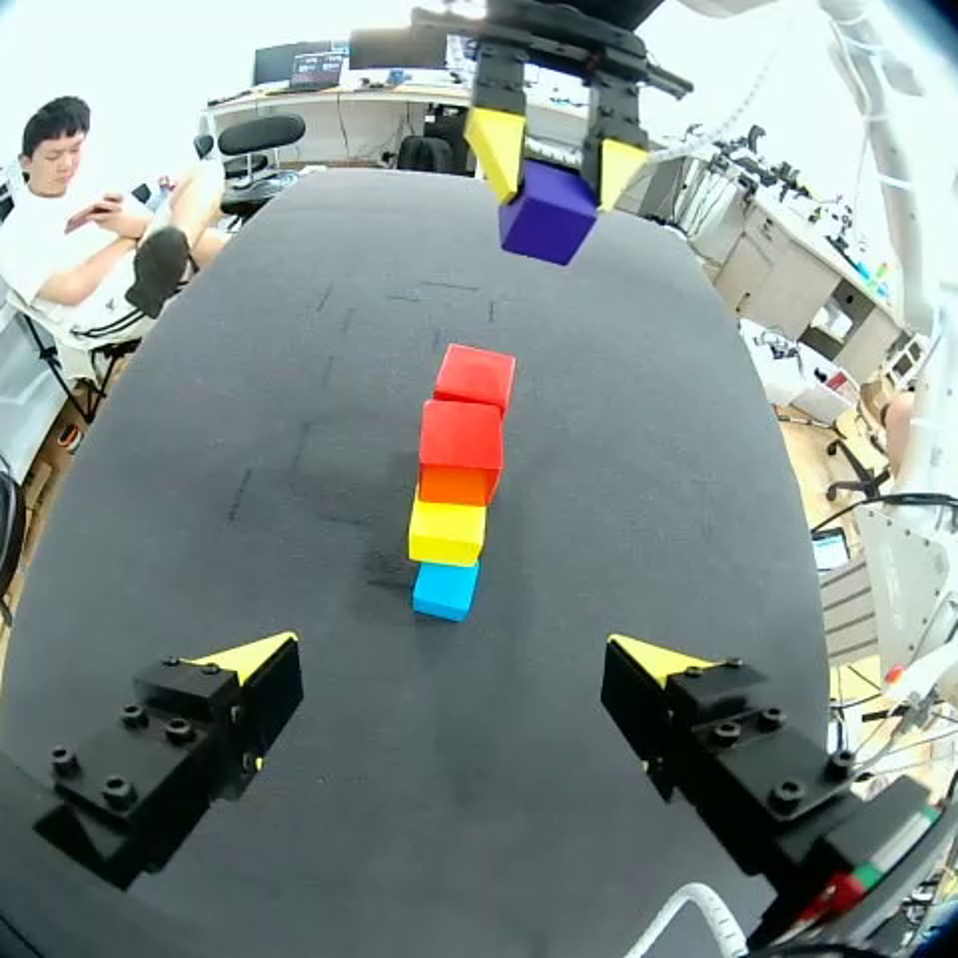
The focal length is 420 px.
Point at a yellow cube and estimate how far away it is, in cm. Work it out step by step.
Location: (446, 529)
Opposite edges: (409, 526), (484, 539)
Size in pixels = sqrt((484 - 409)^2 + (539 - 526)^2) = 76 px
Actual size: about 3.1 cm
Distance from the camera = focal length * actual size / size in pixels = 420 * 3.1 / 76 = 17.1 cm
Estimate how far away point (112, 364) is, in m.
0.89
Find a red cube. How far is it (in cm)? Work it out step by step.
Location: (474, 374)
Opposite edges: (441, 368), (511, 386)
Size in pixels = sqrt((511 - 441)^2 + (386 - 368)^2) = 72 px
Actual size: about 3.1 cm
Distance from the camera = focal length * actual size / size in pixels = 420 * 3.1 / 72 = 18.1 cm
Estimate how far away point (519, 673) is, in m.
0.23
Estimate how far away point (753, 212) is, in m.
1.28
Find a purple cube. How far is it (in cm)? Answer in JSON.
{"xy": [543, 224], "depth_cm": 13.6}
